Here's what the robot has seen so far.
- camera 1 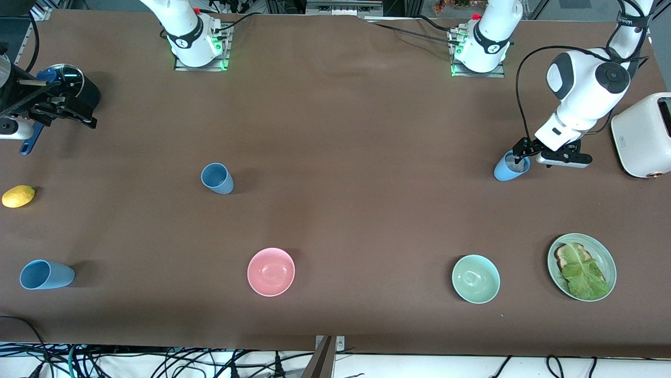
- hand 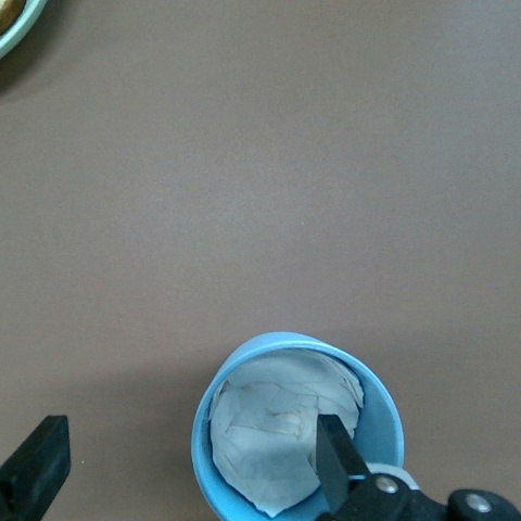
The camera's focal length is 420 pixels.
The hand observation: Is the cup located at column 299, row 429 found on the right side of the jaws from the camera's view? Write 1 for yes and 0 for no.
1

